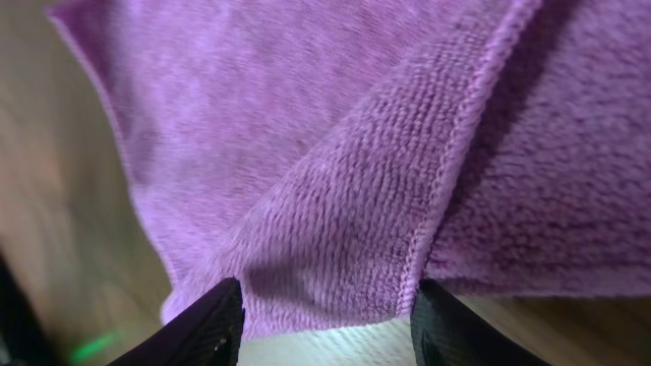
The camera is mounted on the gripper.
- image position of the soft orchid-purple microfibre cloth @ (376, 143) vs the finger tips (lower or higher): higher
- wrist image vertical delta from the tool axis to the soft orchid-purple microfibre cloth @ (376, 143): up 42mm
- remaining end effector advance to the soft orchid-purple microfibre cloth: 17mm
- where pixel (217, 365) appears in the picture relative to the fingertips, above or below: below
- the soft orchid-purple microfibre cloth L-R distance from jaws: right 15mm
